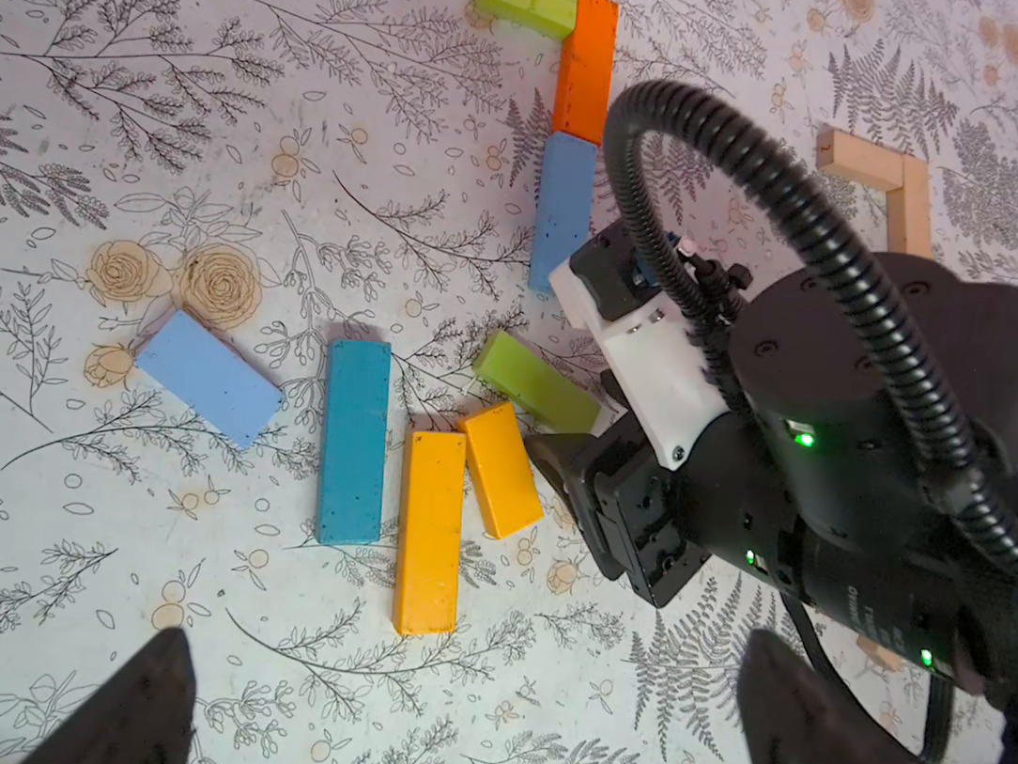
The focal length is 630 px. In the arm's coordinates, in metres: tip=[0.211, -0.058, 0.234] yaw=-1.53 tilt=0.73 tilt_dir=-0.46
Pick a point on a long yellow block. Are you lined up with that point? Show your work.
Long yellow block: pixel (429, 531)
Going straight down, the gripper lands at: (286, 481)
Gap right in the picture ≈ 0.067 m
Gap up in the picture ≈ -0.024 m
Picture right, in the arm's axes = (cos(yaw), sin(yaw)) = (cos(-1.53), sin(-1.53)) = (0.041, -0.999)
Picture up, in the arm's axes = (-sin(yaw), cos(yaw)) = (0.999, 0.041)
Move = gap right * picture right + gap up * picture up = 0.067 * (0.041, -0.999) + (-0.024) * (0.999, 0.041) = (-0.021, -0.068) m
Goal = tip + move = (0.211, -0.058) + (-0.021, -0.068) = (0.190, -0.126) m
Length of the move = sqrt((-0.021)^2 + (-0.068)^2) = 0.071 m
Lined up (within 0.02 m)? 0.071 >= 0.02, so no
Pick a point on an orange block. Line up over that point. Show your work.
Orange block: pixel (587, 65)
Going straight down, the gripper lands at: (286, 481)
Gap right in the picture ≈ 0.161 m
Gap up in the picture ≈ 0.220 m
Picture right, in the arm's axes = (cos(yaw), sin(yaw)) = (cos(-1.53), sin(-1.53)) = (0.041, -0.999)
Picture up, in the arm's axes = (-sin(yaw), cos(yaw)) = (0.999, 0.041)
Move = gap right * picture right + gap up * picture up = 0.161 * (0.041, -0.999) + 0.220 * (0.999, 0.041) = (0.226, -0.152) m
Goal = tip + move = (0.211, -0.058) + (0.226, -0.152) = (0.437, -0.210) m
Length of the move = sqrt(0.226^2 + (-0.152)^2) = 0.272 m
Lined up before the move (within 0.02 m)? 0.272 >= 0.02, so no
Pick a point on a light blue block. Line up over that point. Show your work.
Light blue block: pixel (562, 208)
Going straight down, the gripper lands at: (286, 481)
Gap right in the picture ≈ 0.143 m
Gap up in the picture ≈ 0.136 m
Picture right, in the arm's axes = (cos(yaw), sin(yaw)) = (cos(-1.53), sin(-1.53)) = (0.041, -0.999)
Picture up, in the arm's axes = (-sin(yaw), cos(yaw)) = (0.999, 0.041)
Move = gap right * picture right + gap up * picture up = 0.143 * (0.041, -0.999) + 0.136 * (0.999, 0.041) = (0.142, -0.137) m
Goal = tip + move = (0.211, -0.058) + (0.142, -0.137) = (0.353, -0.195) m
Length of the move = sqrt(0.142^2 + (-0.137)^2) = 0.197 m
Lined up before the move (within 0.02 m)? 0.197 >= 0.02, so no
